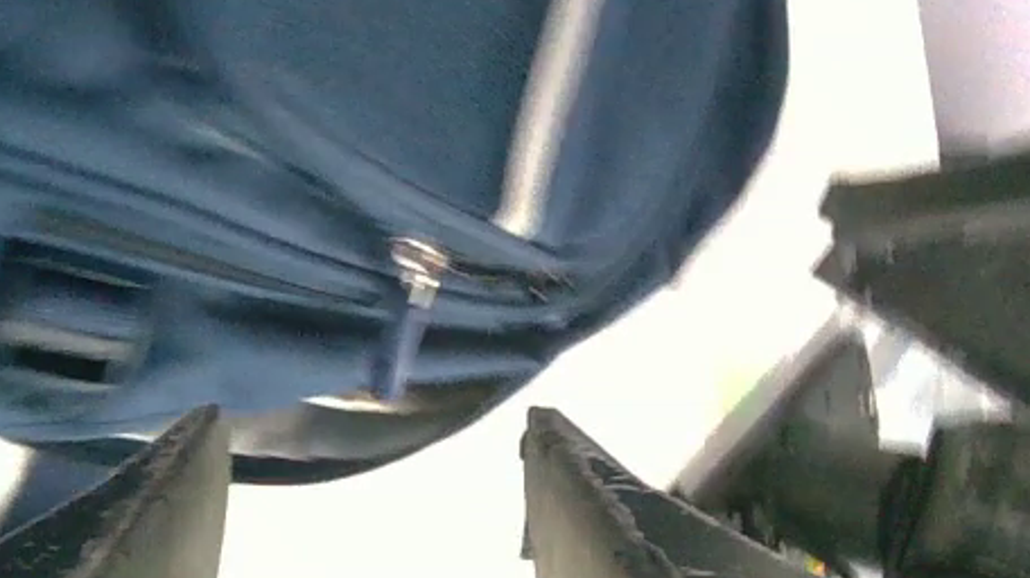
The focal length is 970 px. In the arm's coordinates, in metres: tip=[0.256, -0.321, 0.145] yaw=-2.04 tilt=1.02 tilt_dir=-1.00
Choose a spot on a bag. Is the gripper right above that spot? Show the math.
Bag: pixel (150, 95)
Where the gripper would land: (126, 377)
Error right in the picture ≈ -0.014 m (as if seen from straight overhead; perspective puts the point's pixel right of the landing spot)
Error up in the picture ≈ 0.056 m
Picture right, in the arm's axes = (cos(yaw), sin(yaw)) = (cos(-2.04), sin(-2.04)) = (-0.452, -0.892)
Picture up, in the arm's axes = (-sin(yaw), cos(yaw)) = (0.892, -0.452)
Move = error right · picture right + error up · picture up = -0.014 · (-0.452, -0.892) + 0.056 · (0.892, -0.452) = (0.056, -0.013) m
New position = tip + move = (0.256, -0.321) + (0.056, -0.013) = (0.312, -0.334) m
Length of the move = √(0.056² + (-0.013)²) = 0.057 m
Lined up (within 0.02 m)? 0.057 ≥ 0.02, so no
